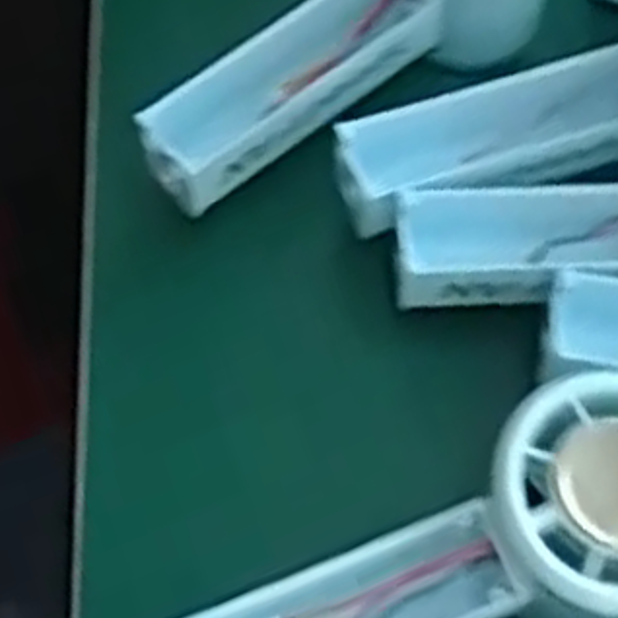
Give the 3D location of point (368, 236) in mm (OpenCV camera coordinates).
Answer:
(17, -22, 382)

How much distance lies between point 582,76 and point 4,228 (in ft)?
1.588

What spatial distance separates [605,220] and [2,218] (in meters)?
0.489

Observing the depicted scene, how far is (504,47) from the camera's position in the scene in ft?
1.391

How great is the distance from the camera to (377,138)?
0.378 m

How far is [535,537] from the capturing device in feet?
1.015

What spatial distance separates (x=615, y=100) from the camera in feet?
1.262

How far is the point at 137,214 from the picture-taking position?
16.63 inches

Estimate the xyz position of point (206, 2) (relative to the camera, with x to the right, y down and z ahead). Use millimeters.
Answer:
(-36, -109, 461)

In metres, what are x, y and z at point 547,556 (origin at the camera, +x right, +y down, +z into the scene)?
(0.055, 0.057, 0.309)

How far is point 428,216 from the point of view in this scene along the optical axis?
36.4 cm

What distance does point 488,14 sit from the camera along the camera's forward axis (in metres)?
0.399

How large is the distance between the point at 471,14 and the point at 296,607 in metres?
0.184

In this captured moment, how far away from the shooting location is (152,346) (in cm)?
42.6

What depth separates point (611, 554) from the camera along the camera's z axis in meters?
0.308
